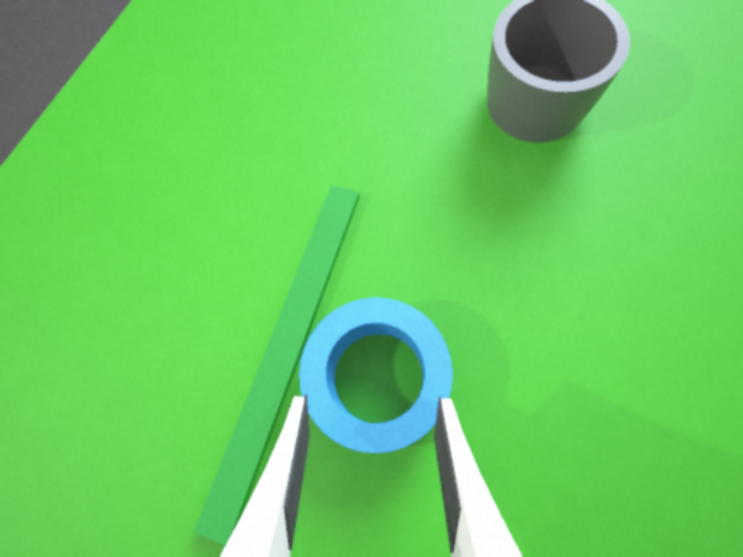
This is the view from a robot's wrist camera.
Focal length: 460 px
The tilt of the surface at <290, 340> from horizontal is 0°.
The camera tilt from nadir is 19°.
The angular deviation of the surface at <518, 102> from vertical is 4°.
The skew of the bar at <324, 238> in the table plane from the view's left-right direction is 72°.
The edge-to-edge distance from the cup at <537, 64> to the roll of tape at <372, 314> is 8.6 centimeters.
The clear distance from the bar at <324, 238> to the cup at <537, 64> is 6.5 centimeters.
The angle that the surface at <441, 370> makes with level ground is 0°.
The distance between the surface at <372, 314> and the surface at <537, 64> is 13.4 centimeters.
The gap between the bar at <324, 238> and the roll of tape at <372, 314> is 0.5 centimeters.
